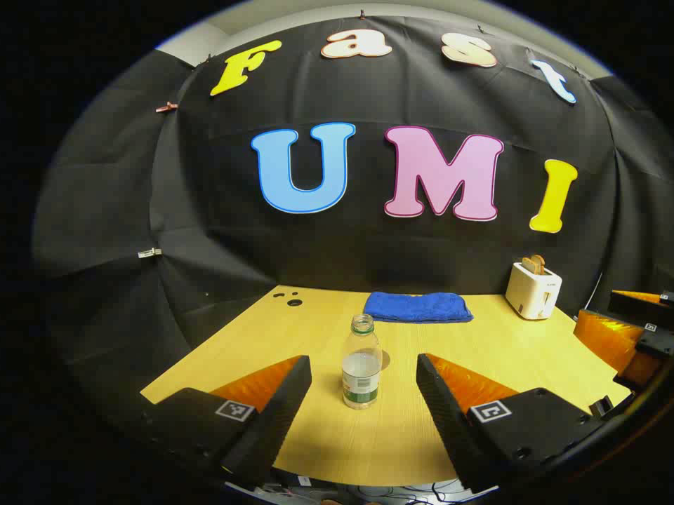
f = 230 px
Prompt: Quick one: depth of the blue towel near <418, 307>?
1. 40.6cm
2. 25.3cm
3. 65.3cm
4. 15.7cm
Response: 3. 65.3cm

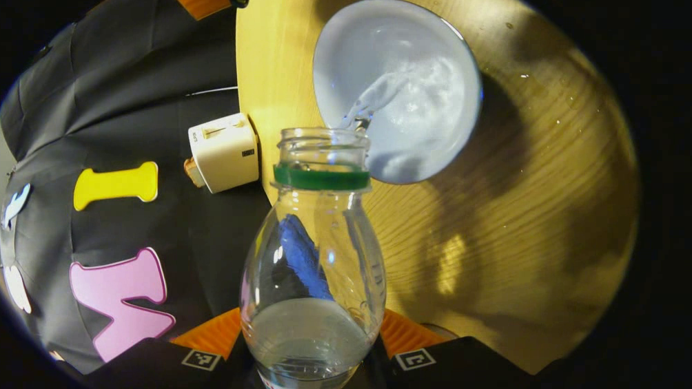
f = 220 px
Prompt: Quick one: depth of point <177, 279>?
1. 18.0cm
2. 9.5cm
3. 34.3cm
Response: 3. 34.3cm

